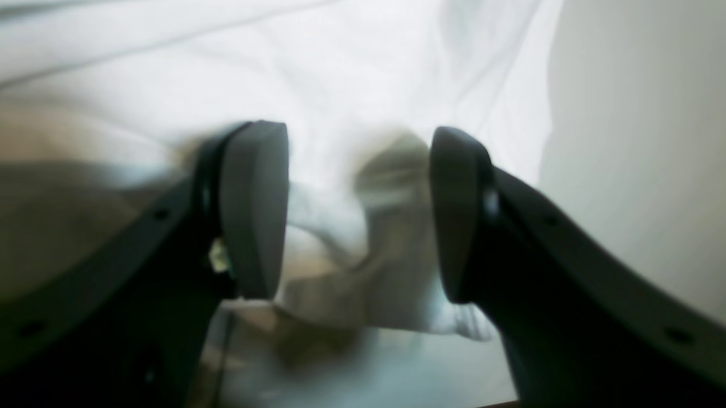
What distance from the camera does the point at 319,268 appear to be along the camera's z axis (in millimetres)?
118

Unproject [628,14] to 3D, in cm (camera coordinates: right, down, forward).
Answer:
(9.8, -7.0, 14.9)

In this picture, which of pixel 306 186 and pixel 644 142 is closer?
pixel 306 186

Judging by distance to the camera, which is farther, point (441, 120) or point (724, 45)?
point (724, 45)

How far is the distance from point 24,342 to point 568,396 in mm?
80

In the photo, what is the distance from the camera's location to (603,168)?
0.173 metres

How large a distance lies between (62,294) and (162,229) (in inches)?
0.73

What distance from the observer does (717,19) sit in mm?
173

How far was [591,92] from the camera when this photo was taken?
15.4 centimetres

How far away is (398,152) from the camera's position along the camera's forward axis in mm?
117

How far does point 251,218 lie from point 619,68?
0.503 ft

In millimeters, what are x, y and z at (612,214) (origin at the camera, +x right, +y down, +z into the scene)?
(112, 5, 186)

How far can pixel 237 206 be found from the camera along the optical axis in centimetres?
7.9

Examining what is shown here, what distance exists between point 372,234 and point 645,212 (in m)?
0.153

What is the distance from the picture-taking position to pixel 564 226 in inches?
2.99

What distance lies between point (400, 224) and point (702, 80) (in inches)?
6.52

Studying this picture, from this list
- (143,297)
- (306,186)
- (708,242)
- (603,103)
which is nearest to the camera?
(143,297)

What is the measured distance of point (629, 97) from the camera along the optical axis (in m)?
0.165

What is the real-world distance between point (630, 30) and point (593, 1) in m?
0.025

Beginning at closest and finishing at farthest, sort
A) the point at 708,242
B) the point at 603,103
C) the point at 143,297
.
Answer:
the point at 143,297 < the point at 603,103 < the point at 708,242

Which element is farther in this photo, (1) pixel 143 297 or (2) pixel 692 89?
(2) pixel 692 89

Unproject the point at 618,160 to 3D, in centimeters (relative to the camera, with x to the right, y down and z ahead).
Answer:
(10.8, -1.9, 17.5)

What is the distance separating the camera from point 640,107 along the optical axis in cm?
17.0
